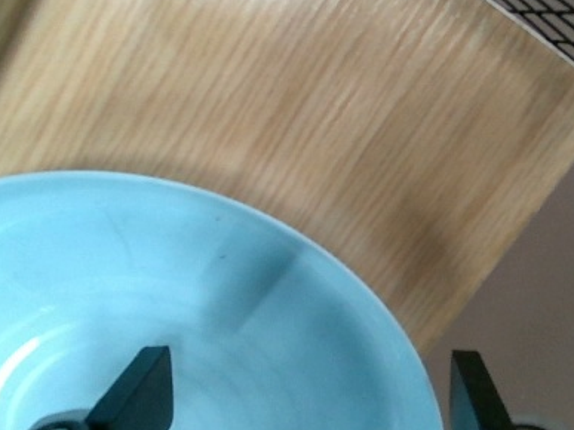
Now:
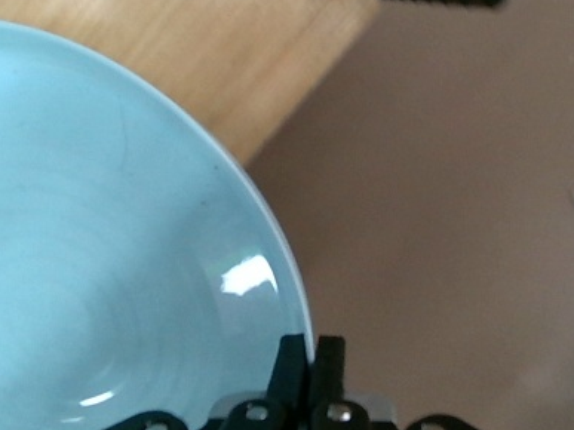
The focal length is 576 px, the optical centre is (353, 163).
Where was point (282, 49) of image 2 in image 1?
[498, 173]
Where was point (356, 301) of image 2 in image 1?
[546, 387]
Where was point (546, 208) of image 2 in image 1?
out of view
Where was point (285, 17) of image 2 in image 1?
[499, 135]
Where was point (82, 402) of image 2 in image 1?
out of view
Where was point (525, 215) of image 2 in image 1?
out of view
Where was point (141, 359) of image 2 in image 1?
out of view
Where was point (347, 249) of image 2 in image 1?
[531, 332]
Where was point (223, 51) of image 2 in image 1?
[428, 185]
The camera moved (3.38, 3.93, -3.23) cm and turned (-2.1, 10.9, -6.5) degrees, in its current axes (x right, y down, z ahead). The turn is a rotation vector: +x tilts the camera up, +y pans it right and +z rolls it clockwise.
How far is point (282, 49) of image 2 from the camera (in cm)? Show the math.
In image 1: (498, 173)
Lens distortion: small
Without the rotation = (498, 173) rotated by (2.1, -10.9, 6.5) degrees = (385, 162)
Parallax in y = 162 - 49 = 113 px
Pixels from centre = 162 - 163 = -1 px
Depth = (focal length * move down - pixels from centre * move ahead) / parallax = (576 * 3.93 - (-1) * (-3.23)) / 113 = (2263.68 - 3.23) / 113 = 2260.45 / 113 = 20.0 cm
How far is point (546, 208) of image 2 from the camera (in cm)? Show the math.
In image 1: out of view, so can't triangulate
Depth by eye ≈ 43.6 cm
